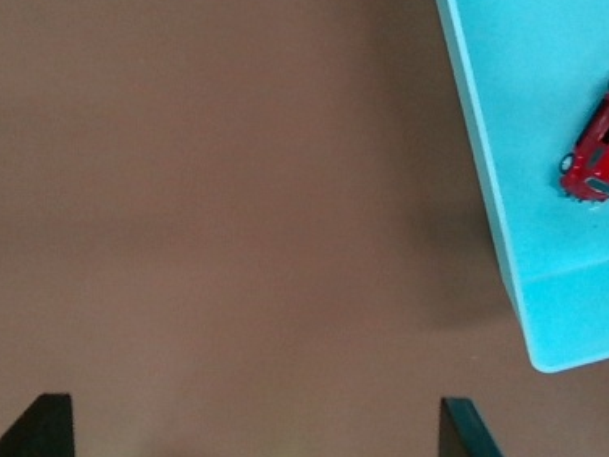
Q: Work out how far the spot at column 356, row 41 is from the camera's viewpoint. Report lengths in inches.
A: The depth is 17.3 in.
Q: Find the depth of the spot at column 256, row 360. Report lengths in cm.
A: I'd estimate 56.3 cm.
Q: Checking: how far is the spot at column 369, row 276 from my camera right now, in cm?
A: Looks like 52.6 cm.
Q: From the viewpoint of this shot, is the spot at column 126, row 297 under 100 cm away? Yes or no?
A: Yes
